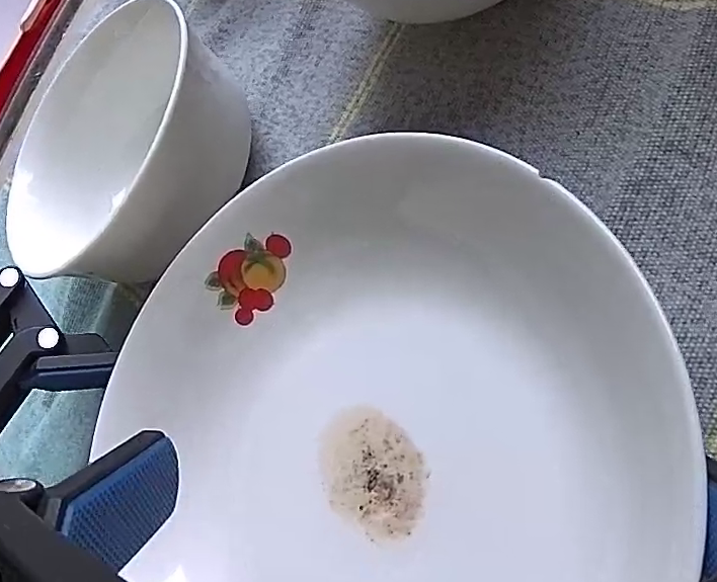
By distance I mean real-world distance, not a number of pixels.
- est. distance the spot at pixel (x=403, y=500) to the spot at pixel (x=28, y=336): 13.9 cm.
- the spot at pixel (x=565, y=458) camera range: 14.2 cm.
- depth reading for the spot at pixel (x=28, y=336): 23.1 cm.
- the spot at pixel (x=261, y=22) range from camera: 29.5 cm.
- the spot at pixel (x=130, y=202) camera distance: 21.2 cm.
